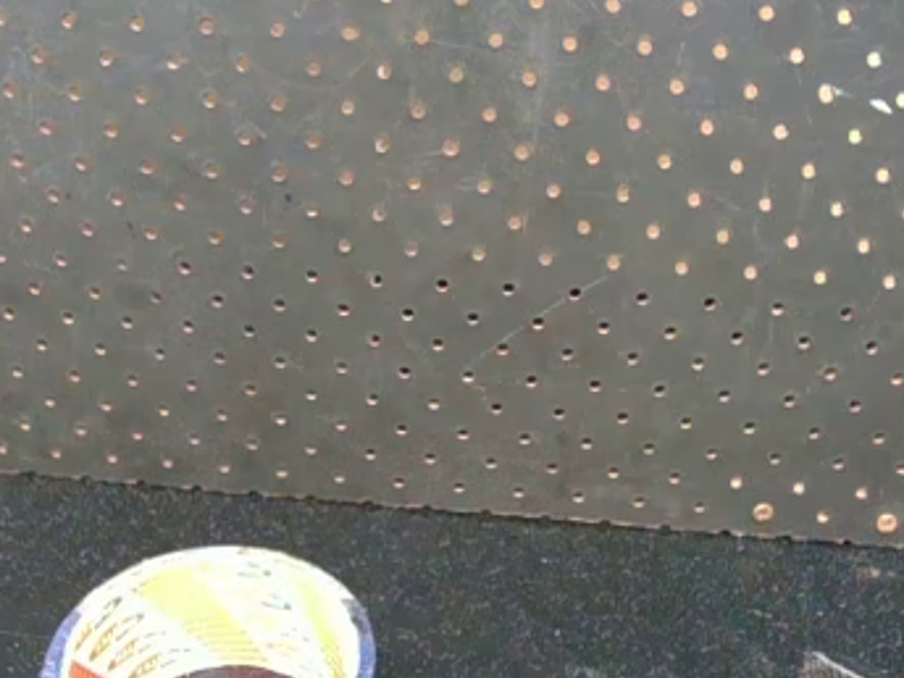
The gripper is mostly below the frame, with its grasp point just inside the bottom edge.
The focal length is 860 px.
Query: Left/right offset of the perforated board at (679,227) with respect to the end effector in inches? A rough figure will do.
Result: right: 4
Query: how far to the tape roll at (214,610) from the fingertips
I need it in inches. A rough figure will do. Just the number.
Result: 7
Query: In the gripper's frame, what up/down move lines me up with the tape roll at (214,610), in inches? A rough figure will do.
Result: down: 5
